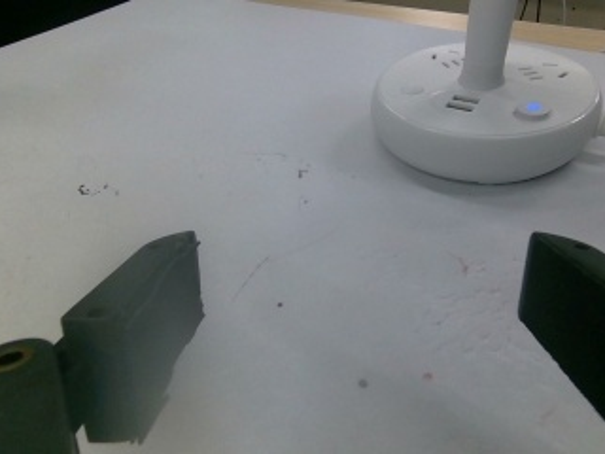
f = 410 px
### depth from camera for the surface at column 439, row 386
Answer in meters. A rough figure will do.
Maybe 0.13 meters.

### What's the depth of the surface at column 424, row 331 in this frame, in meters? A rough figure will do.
Somewhere near 0.15 meters.

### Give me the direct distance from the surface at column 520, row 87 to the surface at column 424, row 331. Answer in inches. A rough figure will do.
That's roughly 6 inches.

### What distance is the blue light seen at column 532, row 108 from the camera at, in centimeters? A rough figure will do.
Close to 19 centimeters.

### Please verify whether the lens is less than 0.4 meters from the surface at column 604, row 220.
yes

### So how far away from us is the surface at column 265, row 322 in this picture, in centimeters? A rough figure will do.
It's roughly 16 centimeters from the lens.

